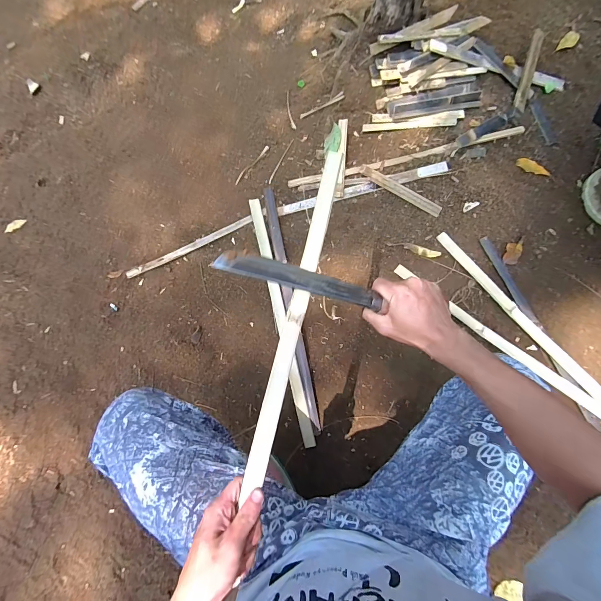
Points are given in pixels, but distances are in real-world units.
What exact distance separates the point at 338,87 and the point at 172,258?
71.3 centimetres

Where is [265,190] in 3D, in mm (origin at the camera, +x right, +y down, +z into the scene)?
(-106, -331, 943)

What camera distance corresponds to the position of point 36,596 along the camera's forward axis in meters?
0.761

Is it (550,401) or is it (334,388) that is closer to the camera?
(550,401)

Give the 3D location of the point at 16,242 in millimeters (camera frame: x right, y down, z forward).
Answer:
(-903, -185, 1000)

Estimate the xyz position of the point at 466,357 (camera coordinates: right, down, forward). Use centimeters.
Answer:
(20.8, 7.2, 39.4)

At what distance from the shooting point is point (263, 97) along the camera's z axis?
102.8 centimetres

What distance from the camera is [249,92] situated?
103.9cm

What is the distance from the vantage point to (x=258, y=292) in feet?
2.888

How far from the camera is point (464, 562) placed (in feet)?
1.430

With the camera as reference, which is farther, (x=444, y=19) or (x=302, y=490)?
(x=444, y=19)

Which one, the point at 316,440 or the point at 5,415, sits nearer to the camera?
the point at 316,440

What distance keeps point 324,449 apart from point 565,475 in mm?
529

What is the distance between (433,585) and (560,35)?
1537mm

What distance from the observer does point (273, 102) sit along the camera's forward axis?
101.7cm

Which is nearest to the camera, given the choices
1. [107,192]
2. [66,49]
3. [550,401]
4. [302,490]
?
[550,401]

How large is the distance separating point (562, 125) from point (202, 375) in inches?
50.61

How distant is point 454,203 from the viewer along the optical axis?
871 millimetres

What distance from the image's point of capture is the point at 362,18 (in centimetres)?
96.9

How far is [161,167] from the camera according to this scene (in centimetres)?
102.4

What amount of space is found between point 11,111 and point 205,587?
1599mm

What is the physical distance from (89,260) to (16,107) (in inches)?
28.28

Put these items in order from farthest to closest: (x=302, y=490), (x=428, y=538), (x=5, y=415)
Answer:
(x=5, y=415), (x=302, y=490), (x=428, y=538)
